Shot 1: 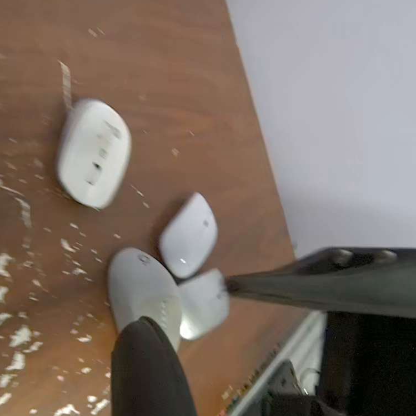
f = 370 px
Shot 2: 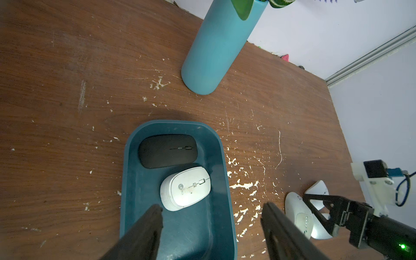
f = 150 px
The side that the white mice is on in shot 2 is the right.
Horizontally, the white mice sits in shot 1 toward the left.
